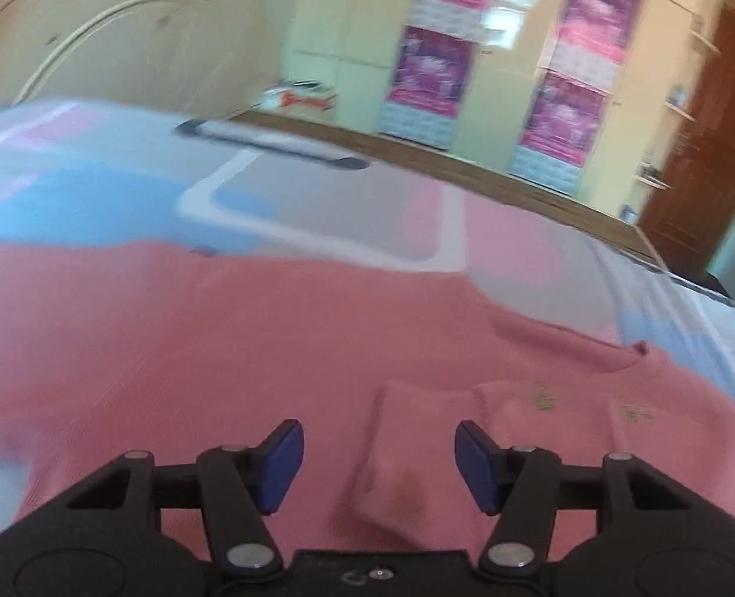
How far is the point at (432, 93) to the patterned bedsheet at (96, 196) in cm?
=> 219.5
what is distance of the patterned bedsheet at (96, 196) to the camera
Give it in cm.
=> 33.3
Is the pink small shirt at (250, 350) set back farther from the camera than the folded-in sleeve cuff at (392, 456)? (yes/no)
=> Yes
